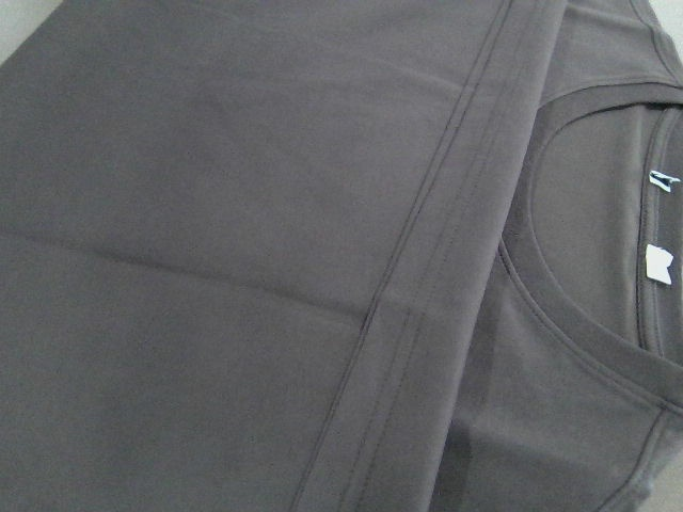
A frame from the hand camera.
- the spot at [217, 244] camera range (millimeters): 228
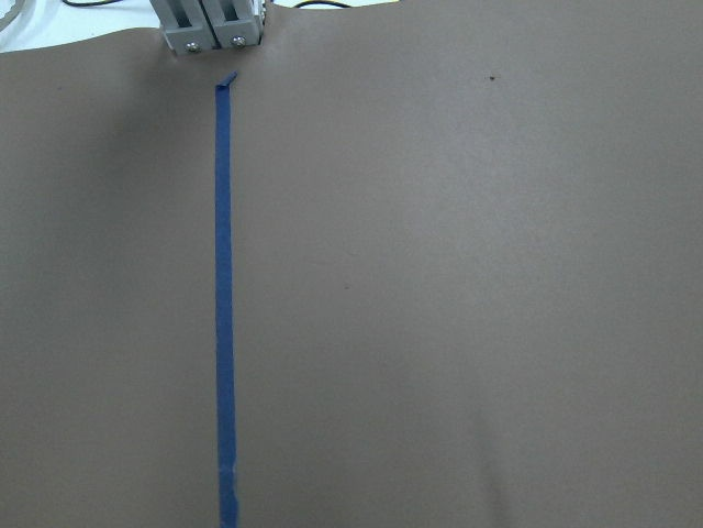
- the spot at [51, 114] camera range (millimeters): 361
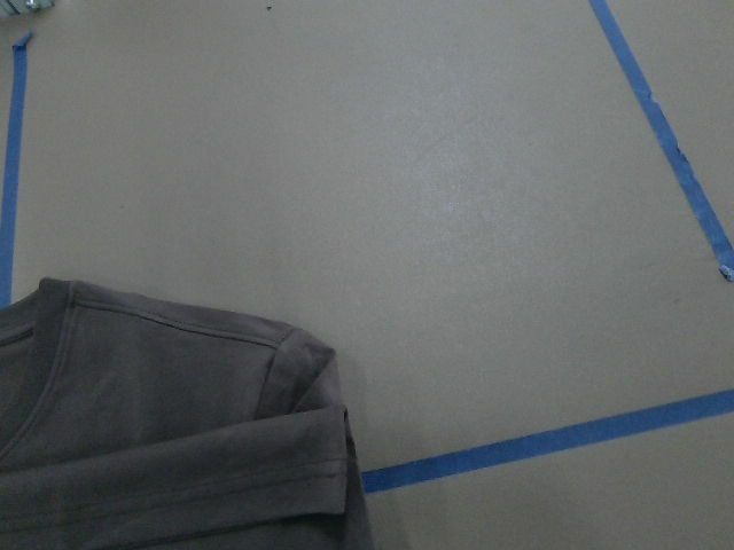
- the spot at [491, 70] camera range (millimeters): 338
